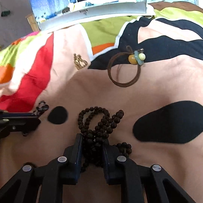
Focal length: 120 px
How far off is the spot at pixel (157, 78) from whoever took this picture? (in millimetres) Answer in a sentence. From the lens, the spot at pixel (157, 78) is about 162 millimetres away.
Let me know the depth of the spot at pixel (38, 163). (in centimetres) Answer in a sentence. The spot at pixel (38, 163) appears at a camera distance of 9.2 centimetres.
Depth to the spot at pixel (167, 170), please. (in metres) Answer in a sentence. The spot at pixel (167, 170) lies at roughly 0.076 metres from the camera.
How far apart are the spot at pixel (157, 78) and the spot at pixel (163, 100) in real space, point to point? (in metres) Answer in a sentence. In the real scene, the spot at pixel (157, 78) and the spot at pixel (163, 100) are separated by 0.036 metres, point to point.
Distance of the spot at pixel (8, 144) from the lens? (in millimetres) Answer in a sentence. The camera is separated from the spot at pixel (8, 144) by 104 millimetres.
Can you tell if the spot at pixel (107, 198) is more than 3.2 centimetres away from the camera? yes
